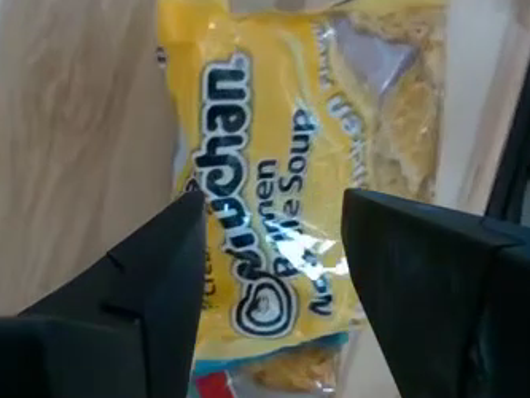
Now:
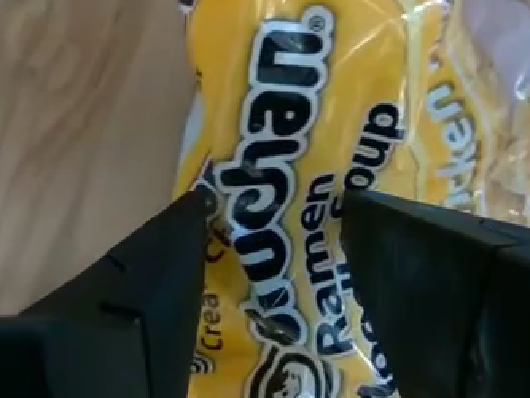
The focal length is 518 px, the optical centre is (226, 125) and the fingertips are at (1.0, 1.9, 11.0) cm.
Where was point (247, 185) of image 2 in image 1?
[212, 166]
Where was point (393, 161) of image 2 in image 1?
[314, 148]
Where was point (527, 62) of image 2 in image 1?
[382, 75]
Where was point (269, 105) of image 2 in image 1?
[218, 113]
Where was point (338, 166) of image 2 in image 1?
[279, 154]
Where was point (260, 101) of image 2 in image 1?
[211, 111]
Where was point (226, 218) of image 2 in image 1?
[202, 188]
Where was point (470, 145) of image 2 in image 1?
[359, 132]
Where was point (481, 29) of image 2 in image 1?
[354, 58]
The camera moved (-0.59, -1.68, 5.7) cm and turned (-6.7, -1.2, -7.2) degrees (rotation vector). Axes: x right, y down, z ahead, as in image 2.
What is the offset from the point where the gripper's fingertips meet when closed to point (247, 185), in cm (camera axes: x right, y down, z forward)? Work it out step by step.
In image 1: (212, 166)
Lens distortion: small
Corrected for the turn = (212, 166) rotated by (6.7, 1.2, 7.2) degrees = (222, 104)
Shift in y = 104 - 185 = -81 px
Pixels from centre = 104 - 125 = -21 px
Depth = (focal length * move down - pixels from centre * move ahead) / shift = (518 * (-1.68) - (-21) * 5.7) / (-81) = (-870.24 - (-119.7)) / (-81) = -750.54 / (-81) = 9.3 cm
Right of the camera = (x - centre x) * depth / focal length = (247 - 226) * 9.3 / 518 = 0.4 cm
Down from the camera = (y - centre y) * depth / focal length = (185 - 125) * 9.3 / 518 = 1.1 cm
From the fingertips = (right, down, depth) - fingertips = (0.4, 1.1, 9.3) - (1.0, 1.9, 11.0) = (-0.6, -0.8, -1.7) cm
Between the fingers? maybe
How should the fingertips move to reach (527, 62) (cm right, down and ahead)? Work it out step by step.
In image 1: (382, 75)
Lens distortion: small
Corrected for the turn = (382, 75) rotated by (6.7, 1.2, 7.2) degrees = (406, 34)
Shift in x = 406 - 527 = -121 px
Pixels from centre = 406 - 226 = 180 px
Depth = (focal length * move right - pixels from centre * move ahead) / shift = (518 * (-0.59) - 180 * 5.7) / (-121) = (-305.62 - 1026) / (-121) = -1331.62 / (-121) = 11.0 cm
Right of the camera = (x - centre x) * depth / focal length = (527 - 226) * 11.0 / 518 = 6.4 cm
Down from the camera = (y - centre y) * depth / focal length = (62 - 125) * 11.0 / 518 = -1.3 cm
From the fingertips = (right, down, depth) - fingertips = (6.4, -1.3, 11.0) - (1.0, 1.9, 11.0) = (5.4, -3.2, 0.0) cm
Between the fingers? no
